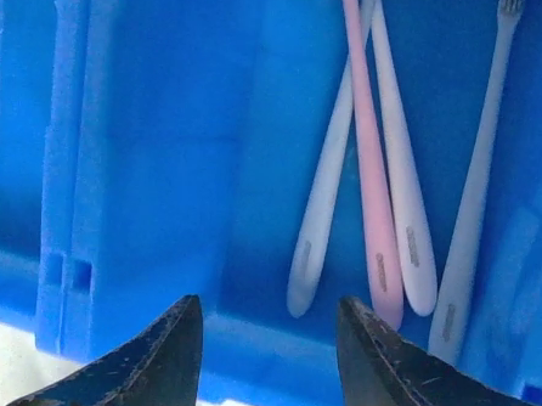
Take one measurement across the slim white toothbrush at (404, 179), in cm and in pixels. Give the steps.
Actual span ≈ 13.8 cm
Edges: (376, 3), (426, 315)
Span in pixels = √((426 − 376)² + (315 − 3)²) = 316 px
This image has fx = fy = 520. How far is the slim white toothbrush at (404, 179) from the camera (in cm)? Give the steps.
Distance from the camera = focal length × actual span ÷ span in pixels = 520 × 13.8 ÷ 316 = 22.7 cm
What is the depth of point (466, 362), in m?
0.226
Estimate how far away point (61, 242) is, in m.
0.169
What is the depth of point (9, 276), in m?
0.290
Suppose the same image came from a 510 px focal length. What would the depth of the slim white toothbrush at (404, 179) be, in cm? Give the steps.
Distance from the camera = focal length × actual span ÷ span in pixels = 510 × 13.8 ÷ 316 = 22.3 cm
